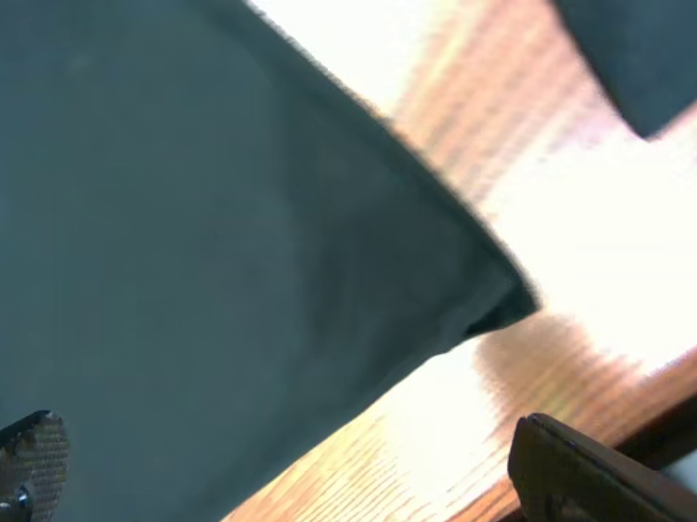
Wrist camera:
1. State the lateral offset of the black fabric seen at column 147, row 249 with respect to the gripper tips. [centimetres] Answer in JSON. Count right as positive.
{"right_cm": -7.4}
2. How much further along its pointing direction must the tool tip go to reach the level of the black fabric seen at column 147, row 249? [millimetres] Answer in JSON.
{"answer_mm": 156}
